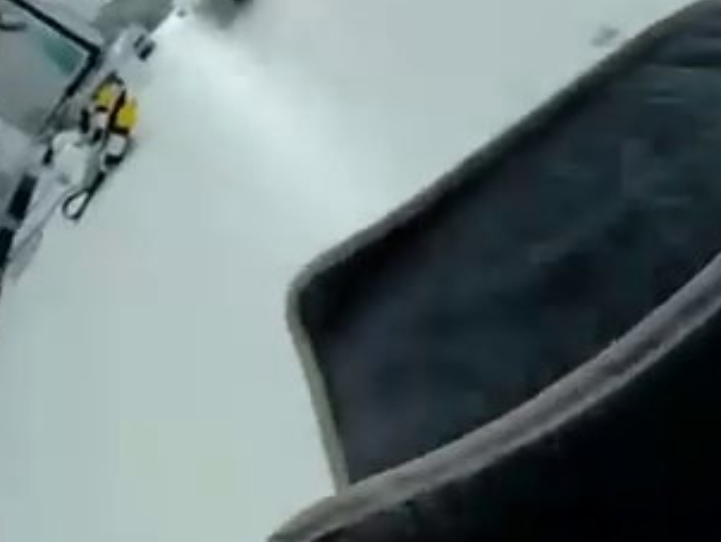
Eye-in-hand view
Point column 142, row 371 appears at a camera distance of 14.6 inches.
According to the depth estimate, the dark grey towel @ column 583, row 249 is 7.8 inches from the camera.
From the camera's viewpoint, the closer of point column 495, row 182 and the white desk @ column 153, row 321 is point column 495, row 182.
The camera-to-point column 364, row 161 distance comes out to 13.3 inches.
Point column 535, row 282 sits 8.0 inches from the camera.
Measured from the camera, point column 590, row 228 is 7.9 inches away.
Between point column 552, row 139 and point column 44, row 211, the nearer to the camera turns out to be point column 552, row 139.
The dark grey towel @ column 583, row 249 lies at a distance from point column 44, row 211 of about 44.6 inches.
